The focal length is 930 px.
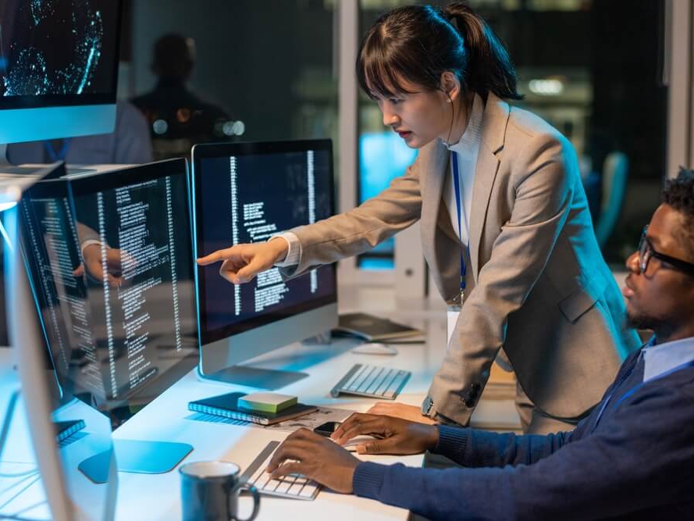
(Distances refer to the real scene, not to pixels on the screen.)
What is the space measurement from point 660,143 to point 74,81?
237 cm

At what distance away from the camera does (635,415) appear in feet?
3.96

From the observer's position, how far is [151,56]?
13.1 feet

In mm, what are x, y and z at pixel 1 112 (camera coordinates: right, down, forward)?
(-564, -241, 1523)

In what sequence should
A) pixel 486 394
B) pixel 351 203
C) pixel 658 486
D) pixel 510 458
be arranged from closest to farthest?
1. pixel 658 486
2. pixel 510 458
3. pixel 486 394
4. pixel 351 203

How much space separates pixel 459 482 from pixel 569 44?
282cm

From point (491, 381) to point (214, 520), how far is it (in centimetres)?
131

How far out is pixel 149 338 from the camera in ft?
5.03

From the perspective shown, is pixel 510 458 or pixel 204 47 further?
pixel 204 47

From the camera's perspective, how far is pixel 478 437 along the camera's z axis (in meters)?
1.53

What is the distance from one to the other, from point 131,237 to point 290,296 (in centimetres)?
69

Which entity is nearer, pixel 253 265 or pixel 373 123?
pixel 253 265

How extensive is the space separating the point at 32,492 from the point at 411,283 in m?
2.06

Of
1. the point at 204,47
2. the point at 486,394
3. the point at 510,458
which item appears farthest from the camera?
the point at 204,47

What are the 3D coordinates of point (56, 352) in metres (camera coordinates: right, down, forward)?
(-0.34, 0.11, 1.08)

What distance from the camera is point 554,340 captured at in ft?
5.86

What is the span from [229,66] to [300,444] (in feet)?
9.34

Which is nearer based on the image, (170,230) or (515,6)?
(170,230)

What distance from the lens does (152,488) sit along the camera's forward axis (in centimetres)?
138

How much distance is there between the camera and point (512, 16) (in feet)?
11.9

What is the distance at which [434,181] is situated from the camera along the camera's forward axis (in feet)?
6.17

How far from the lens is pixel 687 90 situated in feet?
10.7

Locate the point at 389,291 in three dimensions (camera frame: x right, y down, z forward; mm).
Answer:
(149, 108, 3211)
